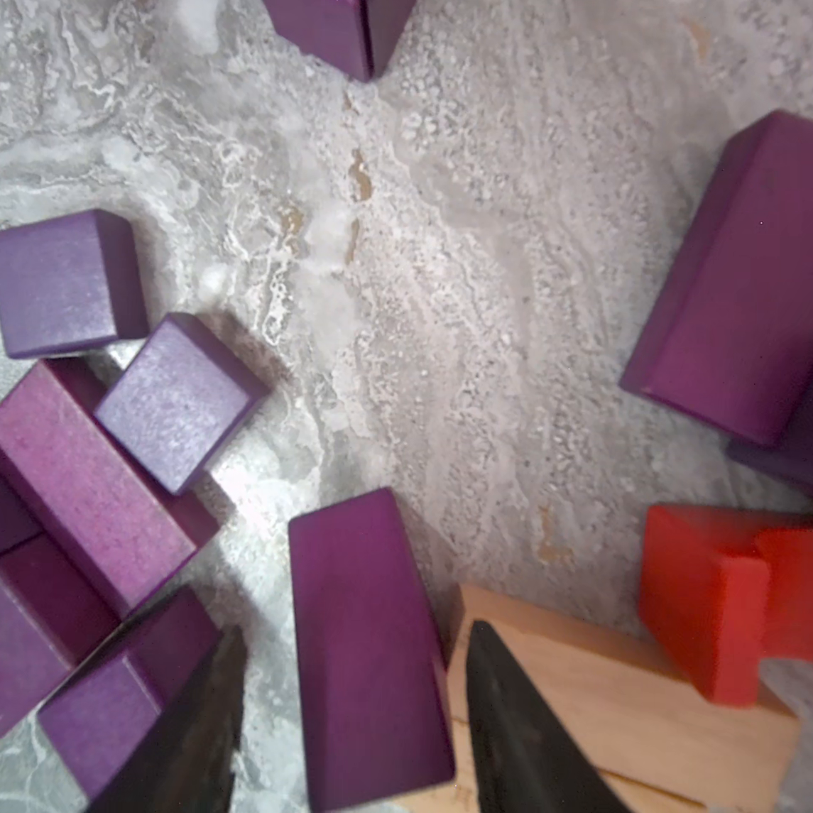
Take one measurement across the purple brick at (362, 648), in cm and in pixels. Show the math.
Physical size ≈ 3.1 cm
Edge pixels: (298, 655), (439, 640)
Size in pixels = sqrt((439 - 298)^2 + (655 - 640)^2) = 142 px
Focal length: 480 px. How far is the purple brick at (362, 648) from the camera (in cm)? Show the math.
Depth = focal length * physical size / size in pixels = 480 * 3.1 / 142 = 10.5 cm
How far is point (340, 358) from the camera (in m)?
0.124
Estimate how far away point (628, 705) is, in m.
0.107
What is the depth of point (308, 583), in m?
0.114
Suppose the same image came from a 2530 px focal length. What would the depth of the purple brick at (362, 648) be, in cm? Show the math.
Depth = focal length * physical size / size in pixels = 2530 * 3.1 / 142 = 55.2 cm
